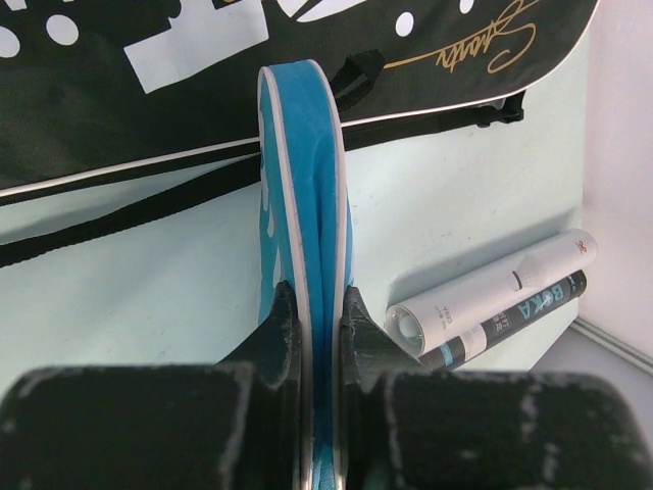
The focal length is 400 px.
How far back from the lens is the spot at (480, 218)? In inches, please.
20 in
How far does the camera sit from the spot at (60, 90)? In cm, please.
19 cm
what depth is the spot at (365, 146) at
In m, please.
0.35 m
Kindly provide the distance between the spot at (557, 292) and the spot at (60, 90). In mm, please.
671 mm
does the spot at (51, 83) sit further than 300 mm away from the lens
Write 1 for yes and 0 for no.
0
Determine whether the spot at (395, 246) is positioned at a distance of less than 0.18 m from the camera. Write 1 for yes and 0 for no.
0
